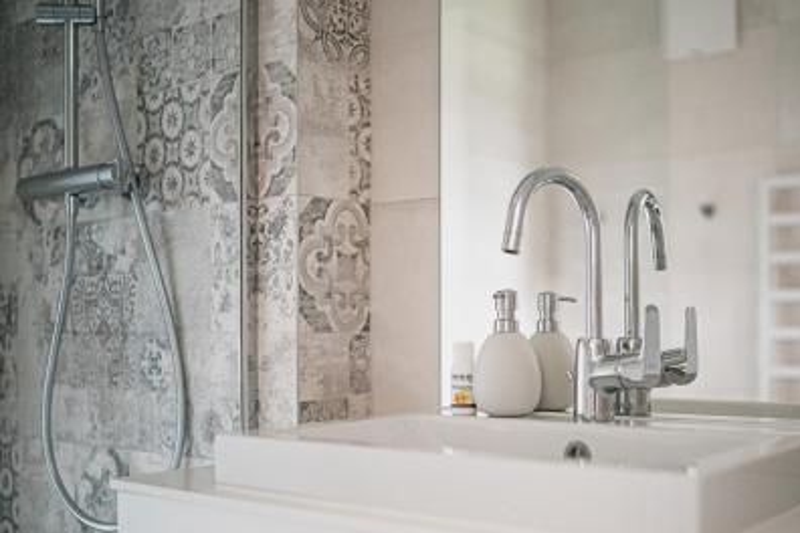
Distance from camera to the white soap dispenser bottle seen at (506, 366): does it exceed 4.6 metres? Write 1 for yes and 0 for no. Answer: 0
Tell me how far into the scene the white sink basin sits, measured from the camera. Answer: 1.4 metres.
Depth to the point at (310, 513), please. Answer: 1.5 metres.
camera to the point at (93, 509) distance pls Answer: 2.1 metres.
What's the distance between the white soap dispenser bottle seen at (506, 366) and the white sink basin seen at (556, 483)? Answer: 0.5 metres.
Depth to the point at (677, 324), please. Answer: 1.8 metres.
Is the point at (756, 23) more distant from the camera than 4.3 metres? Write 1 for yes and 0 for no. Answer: 0
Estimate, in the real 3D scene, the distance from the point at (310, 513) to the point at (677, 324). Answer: 0.6 metres.
